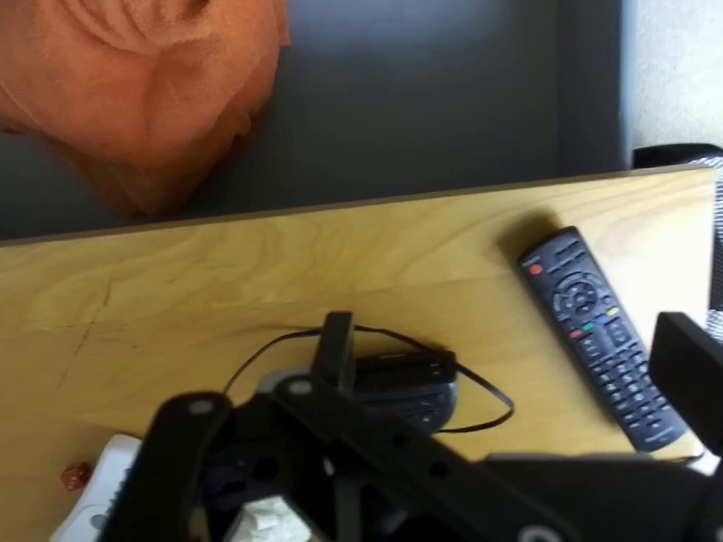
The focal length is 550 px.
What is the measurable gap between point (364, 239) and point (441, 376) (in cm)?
12.2

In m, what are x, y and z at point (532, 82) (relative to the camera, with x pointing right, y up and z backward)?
(0.189, 0.208, -0.599)

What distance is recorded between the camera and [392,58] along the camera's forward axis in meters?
0.591

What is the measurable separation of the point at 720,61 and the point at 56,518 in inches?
56.08

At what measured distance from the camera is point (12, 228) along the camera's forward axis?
26.07 inches

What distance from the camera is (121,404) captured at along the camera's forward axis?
0.464 metres

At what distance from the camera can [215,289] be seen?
43.2 cm

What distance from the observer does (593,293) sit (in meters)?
0.412

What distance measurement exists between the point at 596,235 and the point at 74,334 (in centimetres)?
41.5

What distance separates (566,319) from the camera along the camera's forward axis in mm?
418

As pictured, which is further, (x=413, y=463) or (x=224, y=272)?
(x=224, y=272)

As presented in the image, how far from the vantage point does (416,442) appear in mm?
91

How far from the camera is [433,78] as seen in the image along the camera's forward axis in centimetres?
59.8

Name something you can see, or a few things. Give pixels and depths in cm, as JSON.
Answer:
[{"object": "grey drawer floor", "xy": [419, 97], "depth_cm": 60.5}, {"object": "blanket", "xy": [134, 91], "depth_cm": 48.1}]

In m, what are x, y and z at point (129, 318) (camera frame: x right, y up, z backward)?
(-0.178, -0.037, -0.438)

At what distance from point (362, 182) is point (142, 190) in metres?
0.233

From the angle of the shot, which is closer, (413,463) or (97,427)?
(413,463)

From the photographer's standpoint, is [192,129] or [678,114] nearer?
[192,129]
